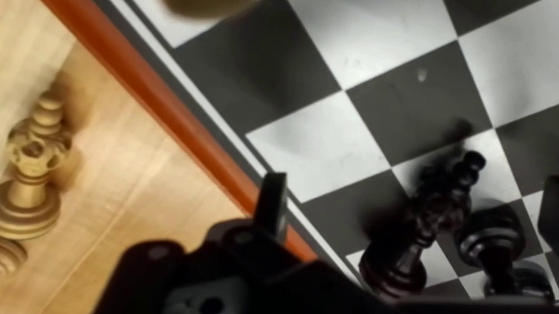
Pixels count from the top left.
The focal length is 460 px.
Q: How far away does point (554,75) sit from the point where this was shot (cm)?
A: 13.7 cm
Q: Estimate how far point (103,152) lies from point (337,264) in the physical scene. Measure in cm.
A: 11.2 cm
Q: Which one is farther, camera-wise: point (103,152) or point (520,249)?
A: point (103,152)
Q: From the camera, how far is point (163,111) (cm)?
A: 17.6 cm
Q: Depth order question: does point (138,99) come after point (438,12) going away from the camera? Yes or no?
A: yes
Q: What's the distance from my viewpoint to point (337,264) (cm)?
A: 21.1 cm
